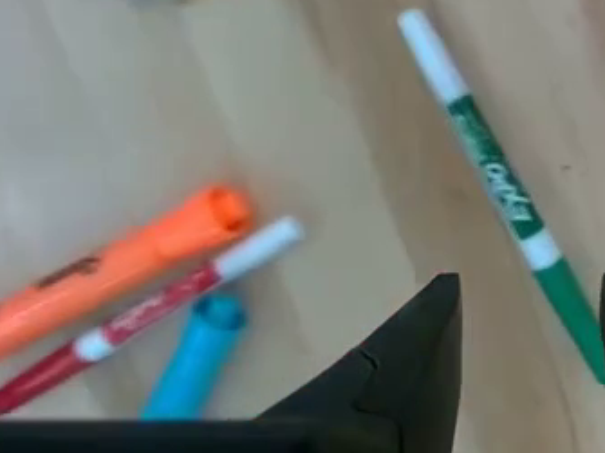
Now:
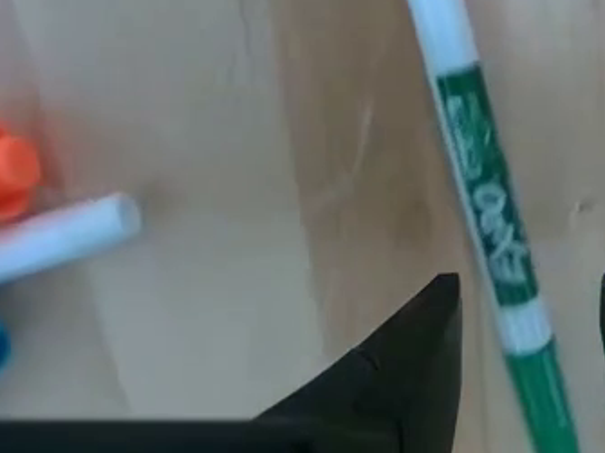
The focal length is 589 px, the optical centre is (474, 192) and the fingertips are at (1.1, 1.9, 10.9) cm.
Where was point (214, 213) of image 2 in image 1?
[341, 216]
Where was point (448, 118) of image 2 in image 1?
[457, 128]
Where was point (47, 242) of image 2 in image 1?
[257, 251]
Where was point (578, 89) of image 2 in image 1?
[538, 93]
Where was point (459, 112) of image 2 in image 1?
[463, 124]
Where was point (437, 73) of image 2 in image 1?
[446, 104]
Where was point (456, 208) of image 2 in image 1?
[475, 179]
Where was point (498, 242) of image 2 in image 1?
[508, 197]
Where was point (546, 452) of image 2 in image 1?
[577, 336]
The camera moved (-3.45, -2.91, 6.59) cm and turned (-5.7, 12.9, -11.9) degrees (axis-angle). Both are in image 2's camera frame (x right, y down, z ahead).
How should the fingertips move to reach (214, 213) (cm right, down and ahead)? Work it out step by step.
Match in image 1: (341, 216)
Lens distortion: small
Without the rotation = (341, 216) rotated by (5.7, -12.9, 11.9) degrees = (196, 112)
Shift in y = 112 − 213 = -101 px
Pixels from centre = 112 − 192 = -80 px
Depth = (focal length × move down − pixels from centre × move ahead) / shift = (589 × (-2.91) − (-80) × 6.59) / (-101) = (-1713.99 − (-527.2)) / (-101) = -1186.79 / (-101) = 11.8 cm
Right of the camera = (x − centre x) × depth / focal length = (214 − 474) × 11.8 / 589 = -5.2 cm
Down from the camera = (y − centre y) × depth / focal length = (213 − 192) × 11.8 / 589 = 0.4 cm
From the fingertips = (right, down, depth) − fingertips = (-5.2, 0.4, 11.8) − (1.1, 1.9, 10.9) = (-6.3, -1.5, 0.9) cm
Is that point where the fingertips would close? no
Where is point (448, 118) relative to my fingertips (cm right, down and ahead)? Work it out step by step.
Match in image 1: (457, 128)
Lens distortion: small
Without the rotation = (457, 128) rotated by (5.7, -12.9, 11.9) degrees = (341, 49)
Shift in x = 341 − 448 = -107 px
Pixels from centre = 341 − 474 = -133 px
Depth = (focal length × move right − pixels from centre × move ahead) / shift = (589 × (-3.45) − (-133) × 6.59) / (-107) = (-2032.05 − (-876.47)) / (-107) = -1155.58 / (-107) = 10.8 cm
Right of the camera = (x − centre x) × depth / focal length = (448 − 474) × 10.8 / 589 = -0.5 cm
Down from the camera = (y − centre y) × depth / focal length = (118 − 192) × 10.8 / 589 = -1.4 cm
From the fingertips = (right, down, depth) − fingertips = (-0.5, -1.4, 10.8) − (1.1, 1.9, 10.9) = (-1.6, -3.3, -0.1) cm
Is that point where the fingertips would close? no
